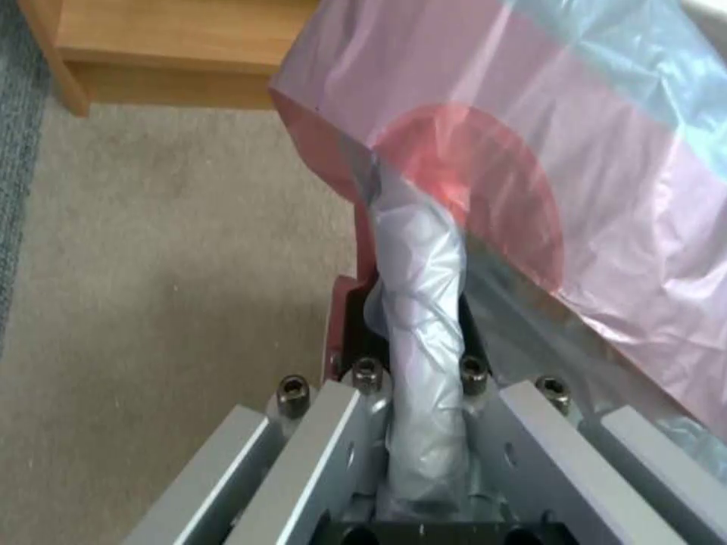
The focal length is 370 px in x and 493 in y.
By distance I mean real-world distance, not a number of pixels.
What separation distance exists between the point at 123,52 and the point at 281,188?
0.606 ft

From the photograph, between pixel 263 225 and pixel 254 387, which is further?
pixel 263 225

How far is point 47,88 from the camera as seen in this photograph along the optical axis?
16.10 inches

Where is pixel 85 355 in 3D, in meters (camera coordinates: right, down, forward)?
(-0.260, 0.057, 0.340)

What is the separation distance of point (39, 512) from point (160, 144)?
0.940 feet

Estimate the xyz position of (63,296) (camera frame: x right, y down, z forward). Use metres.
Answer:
(-0.290, 0.017, 0.351)

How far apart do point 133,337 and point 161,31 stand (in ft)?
0.789

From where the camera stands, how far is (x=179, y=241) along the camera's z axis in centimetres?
39.4

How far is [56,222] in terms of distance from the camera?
0.370m

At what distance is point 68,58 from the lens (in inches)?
14.20

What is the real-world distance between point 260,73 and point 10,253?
10.96 inches

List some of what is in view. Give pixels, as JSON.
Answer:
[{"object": "pink band", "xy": [485, 144]}]

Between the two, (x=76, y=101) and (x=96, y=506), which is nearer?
(x=96, y=506)

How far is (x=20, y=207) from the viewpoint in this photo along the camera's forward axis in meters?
0.366

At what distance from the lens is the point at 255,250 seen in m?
0.412

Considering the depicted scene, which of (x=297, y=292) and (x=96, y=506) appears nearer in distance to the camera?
(x=96, y=506)

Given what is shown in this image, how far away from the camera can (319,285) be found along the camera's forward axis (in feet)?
1.371

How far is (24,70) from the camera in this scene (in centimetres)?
41.0
